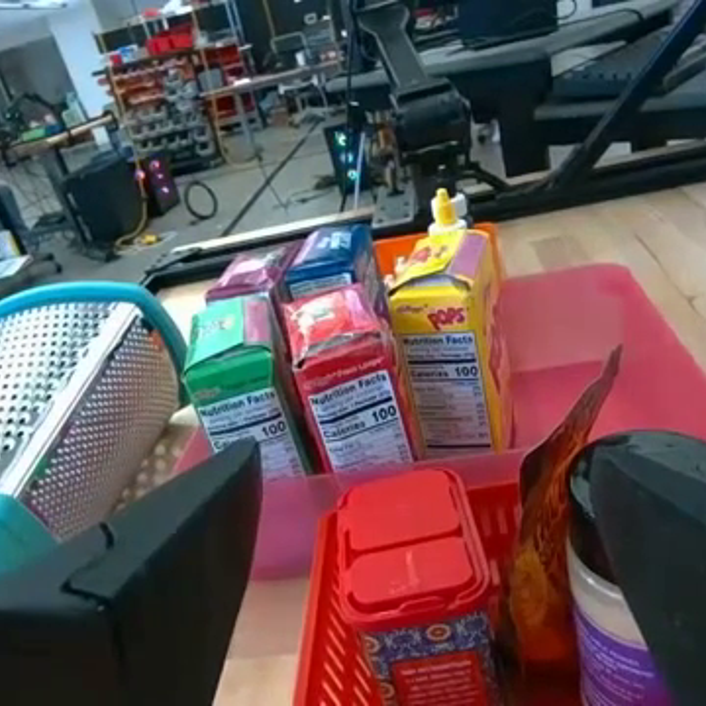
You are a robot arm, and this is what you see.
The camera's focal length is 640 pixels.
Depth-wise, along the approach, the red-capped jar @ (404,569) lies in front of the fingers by 0.066 m.
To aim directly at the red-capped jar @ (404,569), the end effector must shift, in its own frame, down.
